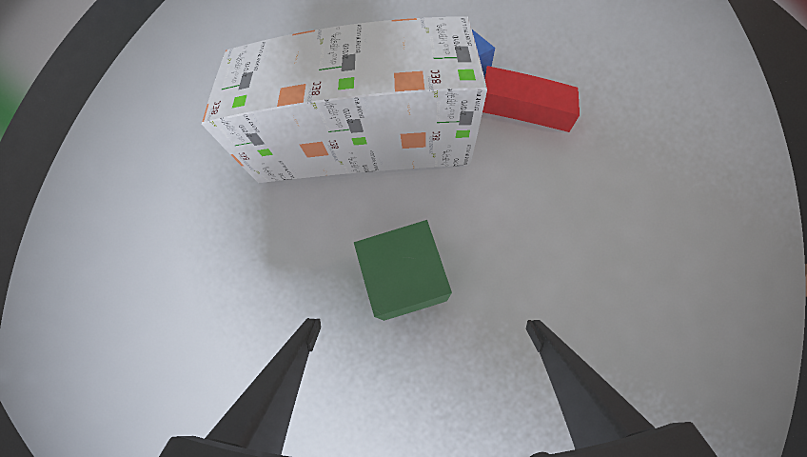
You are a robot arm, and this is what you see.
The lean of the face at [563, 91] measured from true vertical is 90 degrees.
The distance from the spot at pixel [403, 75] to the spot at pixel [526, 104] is 0.113 meters.
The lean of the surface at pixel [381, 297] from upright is 90 degrees.
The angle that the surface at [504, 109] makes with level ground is 90 degrees.
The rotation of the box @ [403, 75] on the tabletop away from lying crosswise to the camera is 3 degrees.
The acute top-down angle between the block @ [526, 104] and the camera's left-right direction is 13 degrees.
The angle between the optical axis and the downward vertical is 18 degrees.
